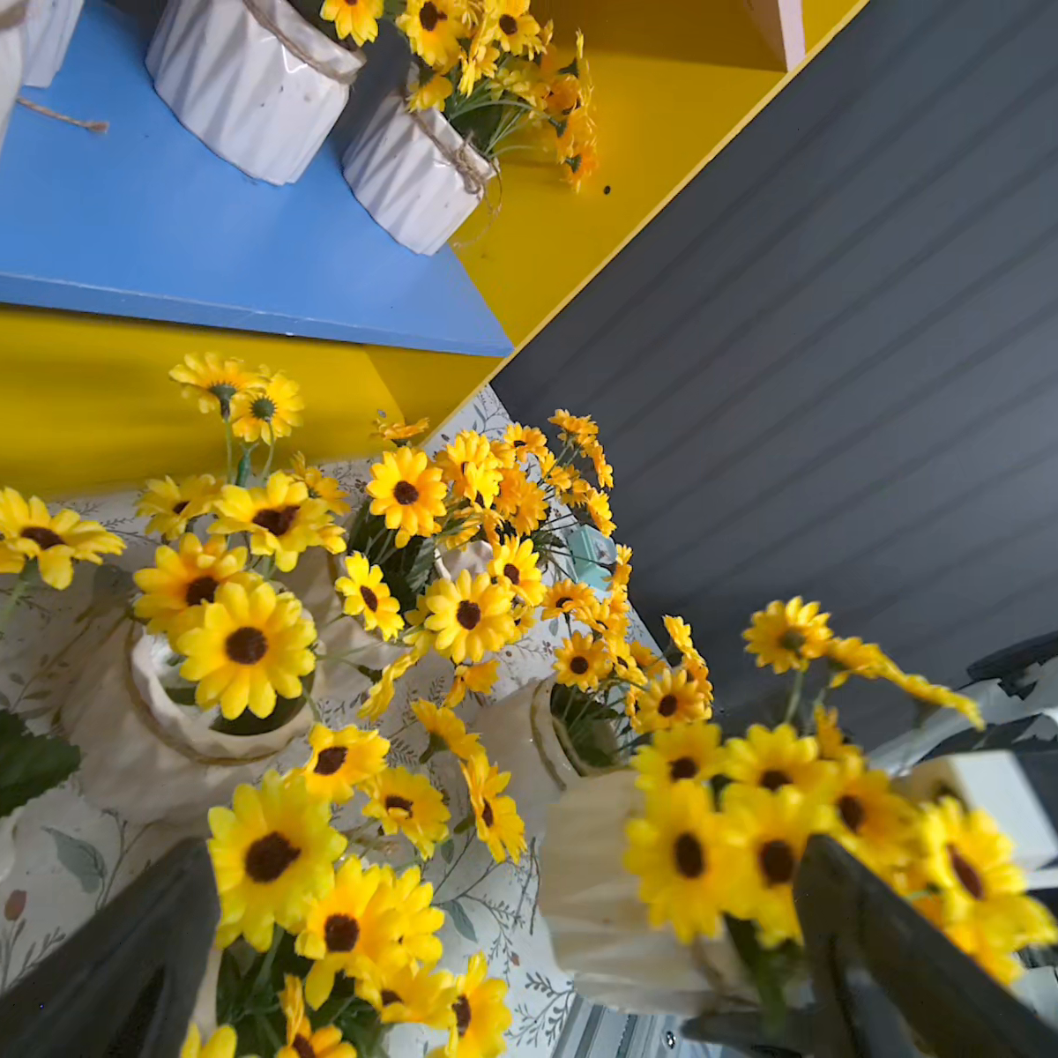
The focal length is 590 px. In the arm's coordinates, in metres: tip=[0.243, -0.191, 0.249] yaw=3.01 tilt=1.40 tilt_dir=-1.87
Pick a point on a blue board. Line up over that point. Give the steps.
Blue board: at (124, 226)
Going straight down, the gripper lands at: (226, 995)
Error right in the image ≈ -0.134 m
Error up in the image ≈ 0.222 m
Image right, in the arm's axes = (cos(yaw), sin(yaw)) = (cos(3.01), sin(3.01)) = (-0.991, 0.131)
Image up, in the arm's axes = (-sin(yaw), cos(yaw)) = (-0.131, -0.991)
Move = error right × image right + error up × image up = -0.134 × (-0.991, 0.131) + 0.222 × (-0.131, -0.991) = (0.104, -0.238) m
Target = tip + move = (0.243, -0.191) + (0.104, -0.238) = (0.347, -0.429) m
Distance to move = √(0.104² + (-0.238)²) = 0.260 m
Lined up to begin with (within 0.02 m)? 0.260 ≥ 0.02, so no
